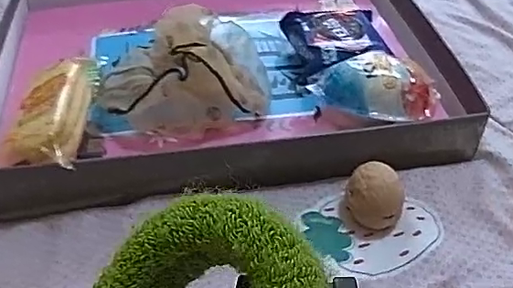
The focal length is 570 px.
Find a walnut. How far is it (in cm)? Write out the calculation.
Position in the image: (373, 195)
Opposite edges: (369, 229), (379, 162)
Apparent size = sqrt((379 - 369)**2 + (229 - 162)**2) = 68 px
Actual size ~ 3.4 cm
Distance = focal length * actual size / apparent size = 570 * 3.4 / 68 = 28.5 cm
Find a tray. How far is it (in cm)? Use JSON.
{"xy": [220, 170], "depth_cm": 29.3}
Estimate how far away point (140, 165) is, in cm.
27.9
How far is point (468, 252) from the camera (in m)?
0.276
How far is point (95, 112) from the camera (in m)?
0.338
